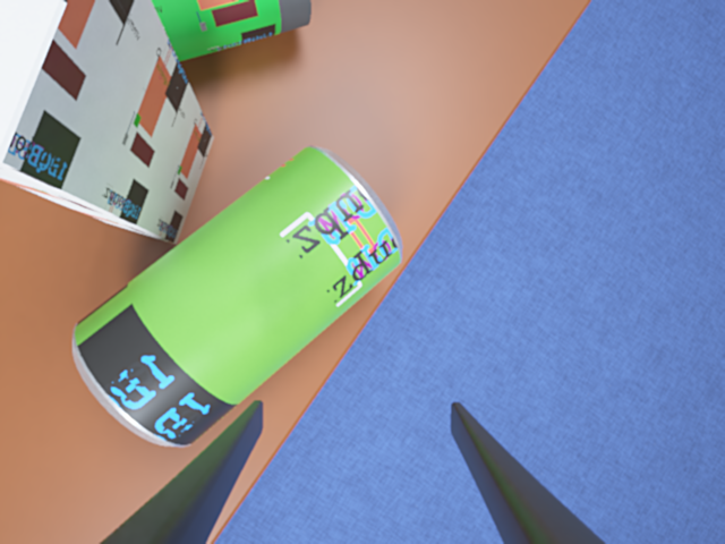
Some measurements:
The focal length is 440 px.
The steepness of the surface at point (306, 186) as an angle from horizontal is 28 degrees.
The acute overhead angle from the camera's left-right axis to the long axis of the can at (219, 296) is 40 degrees.
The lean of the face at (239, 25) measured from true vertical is 13 degrees.
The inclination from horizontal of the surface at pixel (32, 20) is 0 degrees.
